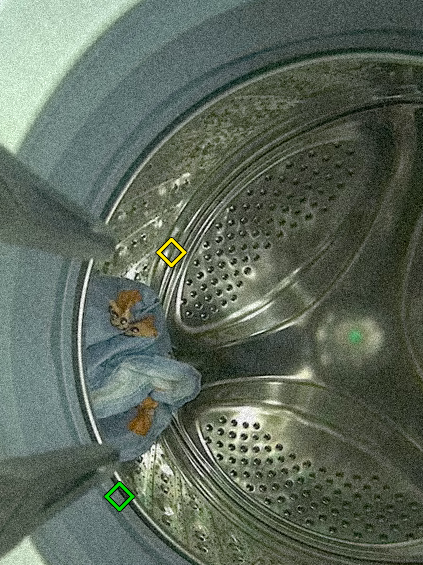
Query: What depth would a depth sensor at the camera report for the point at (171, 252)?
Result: about 59.4 centimeters
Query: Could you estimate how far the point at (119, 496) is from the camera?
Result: about 28.2 centimeters
